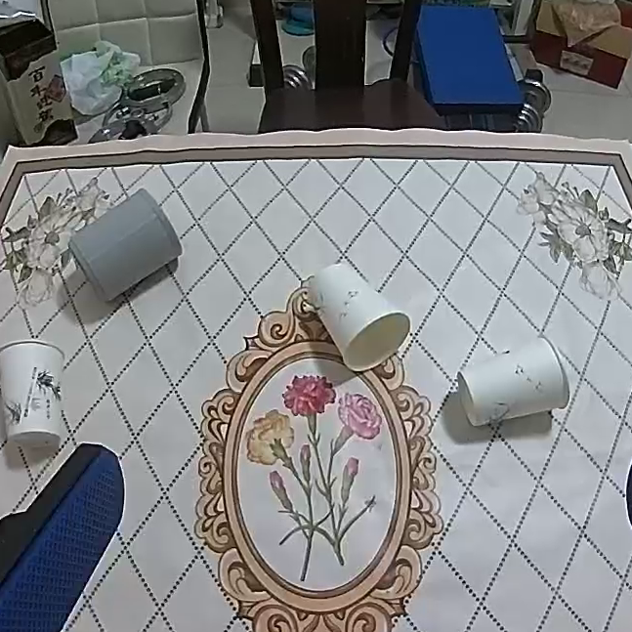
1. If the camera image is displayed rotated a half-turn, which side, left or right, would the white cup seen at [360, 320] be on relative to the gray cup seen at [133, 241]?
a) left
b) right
a) left
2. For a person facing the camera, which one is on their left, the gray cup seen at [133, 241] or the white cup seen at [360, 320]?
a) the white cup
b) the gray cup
a) the white cup
